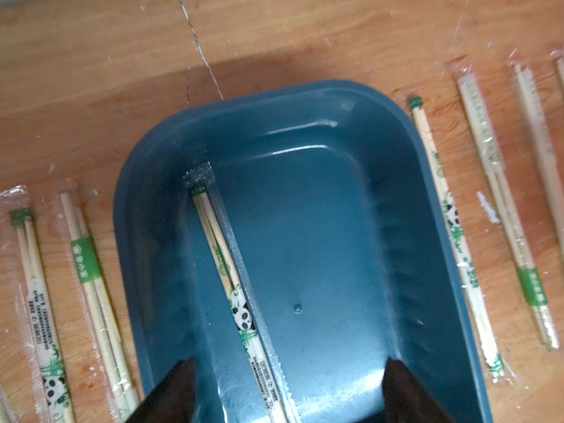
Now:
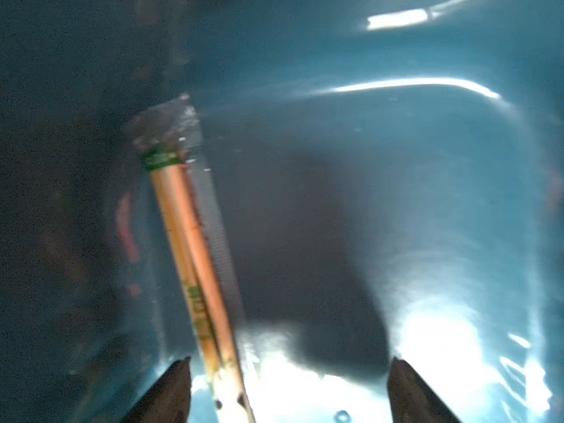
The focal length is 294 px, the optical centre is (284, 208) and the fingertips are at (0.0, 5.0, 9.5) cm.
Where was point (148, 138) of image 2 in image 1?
[192, 181]
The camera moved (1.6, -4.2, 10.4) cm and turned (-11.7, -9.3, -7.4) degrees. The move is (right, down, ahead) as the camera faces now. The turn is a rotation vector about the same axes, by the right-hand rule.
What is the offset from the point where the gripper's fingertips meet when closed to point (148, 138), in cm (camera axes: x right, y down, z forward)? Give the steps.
Match in image 1: (192, 181)
Lens distortion: small
With the camera's turn undone = (192, 181) rotated by (11.7, 9.3, 7.4) degrees = (248, 112)
Shift in x = 248 - 148 = 100 px
Pixels from centre = 248 - 284 = -36 px
Depth = (focal length · move right - pixels from centre · move ahead) / shift = (294 · 1.6 - (-36) · 10.4) / 100 = (470.4 - (-374.4)) / 100 = 844.8 / 100 = 8.4 cm
Right of the camera = (x - centre x) · depth / focal length = (148 - 284) · 8.4 / 294 = -3.9 cm
Down from the camera = (y - centre y) · depth / focal length = (138 - 208) · 8.4 / 294 = -2.0 cm
From the fingertips = (right, down, depth) - fingertips = (-3.9, -2.0, 8.4) - (0.0, 5.0, 9.5) = (-3.9, -7.0, -1.1) cm
If I closed now, would that point be between the fingertips? no
